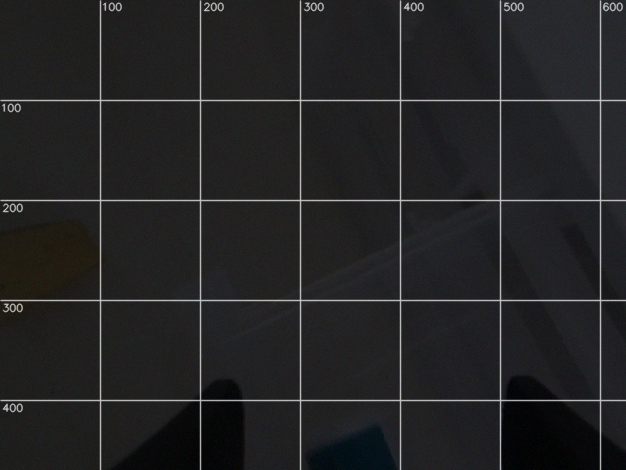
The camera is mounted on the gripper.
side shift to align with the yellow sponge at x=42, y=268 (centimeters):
left 20
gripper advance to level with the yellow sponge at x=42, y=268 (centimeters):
23
